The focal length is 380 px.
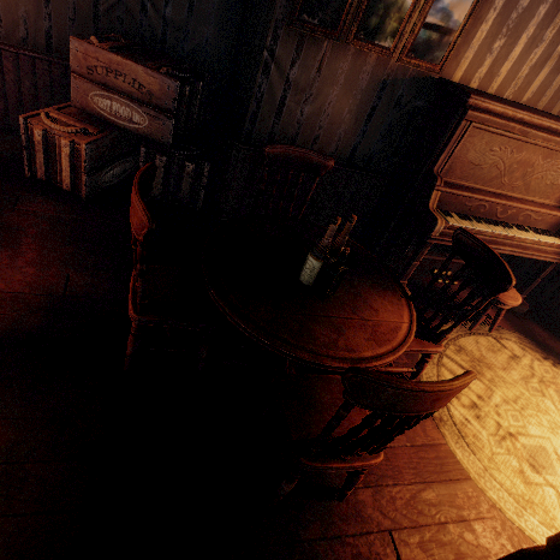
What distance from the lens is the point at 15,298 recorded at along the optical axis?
8.37 feet

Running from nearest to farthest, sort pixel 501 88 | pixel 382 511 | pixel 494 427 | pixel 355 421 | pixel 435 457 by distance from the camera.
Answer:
pixel 355 421, pixel 382 511, pixel 435 457, pixel 494 427, pixel 501 88

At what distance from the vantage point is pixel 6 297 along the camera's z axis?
8.32 feet

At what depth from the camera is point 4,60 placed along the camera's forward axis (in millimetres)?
3858

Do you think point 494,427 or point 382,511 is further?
point 494,427

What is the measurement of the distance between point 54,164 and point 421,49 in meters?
3.47

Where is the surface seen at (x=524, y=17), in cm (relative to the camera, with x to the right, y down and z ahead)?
(212, -229, 362)

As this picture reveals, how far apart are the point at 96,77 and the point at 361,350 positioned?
3.33m

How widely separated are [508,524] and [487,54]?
386cm

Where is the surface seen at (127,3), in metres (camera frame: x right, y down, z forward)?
(-1.54, -2.76, 3.85)

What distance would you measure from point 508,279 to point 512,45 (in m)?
2.65

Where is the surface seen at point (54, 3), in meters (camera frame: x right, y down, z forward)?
(-2.21, -2.69, 3.71)

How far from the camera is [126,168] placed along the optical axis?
4089 mm

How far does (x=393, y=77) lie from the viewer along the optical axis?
3.68 meters

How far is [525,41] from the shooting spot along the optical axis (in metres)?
3.76

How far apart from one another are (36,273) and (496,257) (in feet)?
10.6

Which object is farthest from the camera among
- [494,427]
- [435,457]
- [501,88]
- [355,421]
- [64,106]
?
[501,88]

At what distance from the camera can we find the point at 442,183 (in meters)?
3.71

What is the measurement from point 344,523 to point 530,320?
12.1ft

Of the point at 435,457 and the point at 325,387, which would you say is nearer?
the point at 325,387

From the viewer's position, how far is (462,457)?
2.77 m

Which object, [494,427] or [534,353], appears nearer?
[494,427]

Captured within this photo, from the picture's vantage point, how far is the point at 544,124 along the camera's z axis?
371 centimetres
